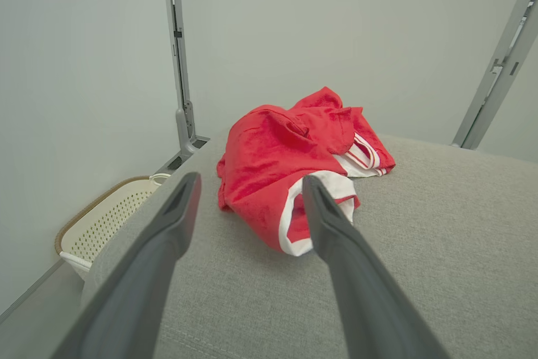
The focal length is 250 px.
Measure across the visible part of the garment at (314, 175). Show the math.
Actual size ≈ 17.0 cm
Endpoints: (241, 118), (355, 208)
Size in pixels = √((355 - 241)² + (208 - 118)²) = 145 px
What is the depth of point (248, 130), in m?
0.28
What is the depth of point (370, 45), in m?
0.74
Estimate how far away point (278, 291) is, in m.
0.24
